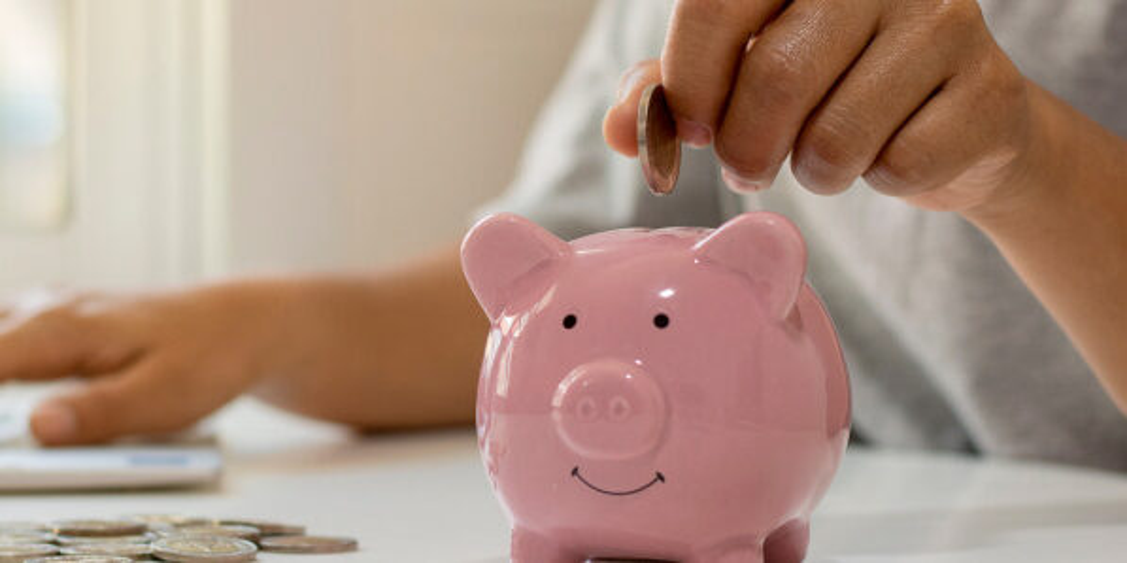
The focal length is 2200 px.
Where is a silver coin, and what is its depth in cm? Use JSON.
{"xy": [657, 142], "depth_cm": 50.7}
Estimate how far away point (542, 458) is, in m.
0.482
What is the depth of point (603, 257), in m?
0.491
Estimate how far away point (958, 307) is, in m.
0.761
